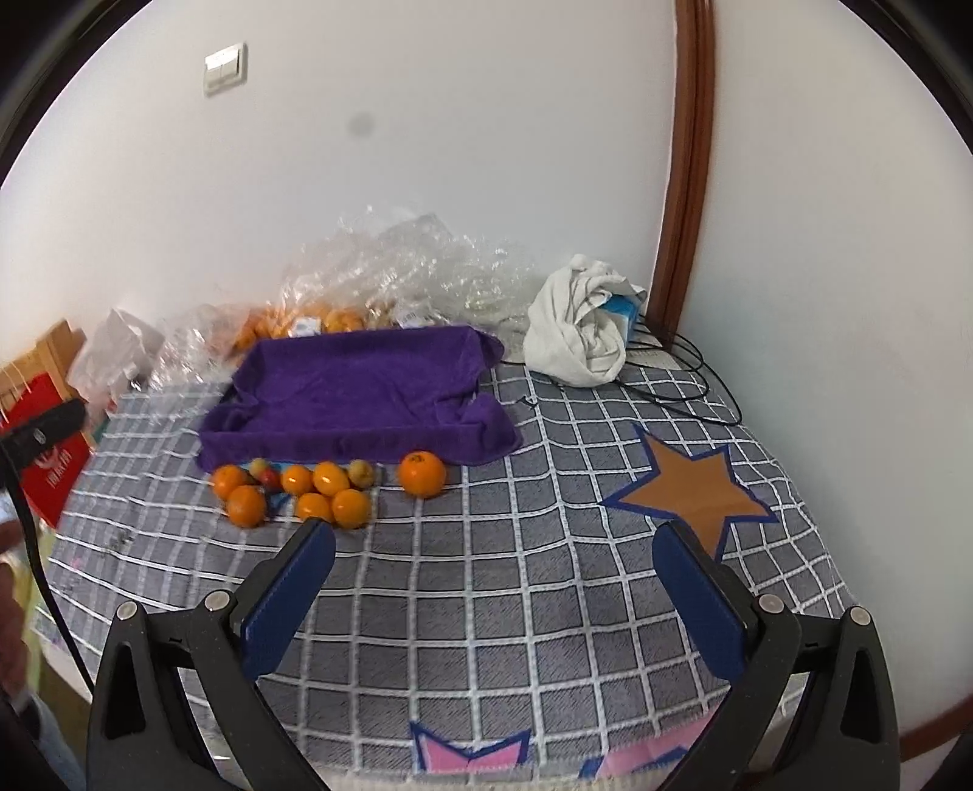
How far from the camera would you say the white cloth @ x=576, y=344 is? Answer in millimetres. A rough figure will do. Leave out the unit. 436
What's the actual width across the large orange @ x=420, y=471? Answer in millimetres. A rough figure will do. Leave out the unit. 44
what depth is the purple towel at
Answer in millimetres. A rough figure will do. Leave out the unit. 440
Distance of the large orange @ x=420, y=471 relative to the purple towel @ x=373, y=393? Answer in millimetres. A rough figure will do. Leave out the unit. 163
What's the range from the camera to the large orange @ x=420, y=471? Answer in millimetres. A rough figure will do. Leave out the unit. 322
